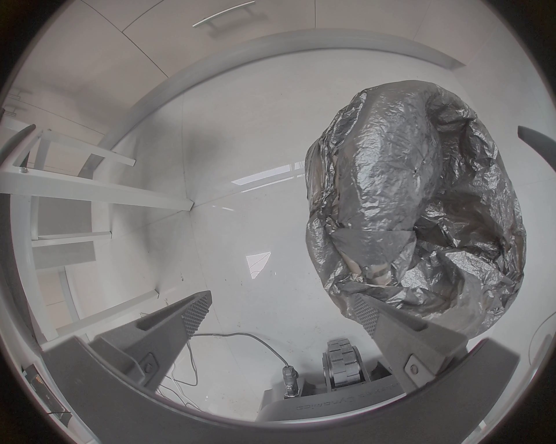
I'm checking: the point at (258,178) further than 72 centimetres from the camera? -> no
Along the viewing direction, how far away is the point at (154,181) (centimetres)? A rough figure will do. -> 39
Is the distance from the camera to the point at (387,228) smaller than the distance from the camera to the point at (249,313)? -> yes
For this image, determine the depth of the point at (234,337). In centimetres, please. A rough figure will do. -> 34
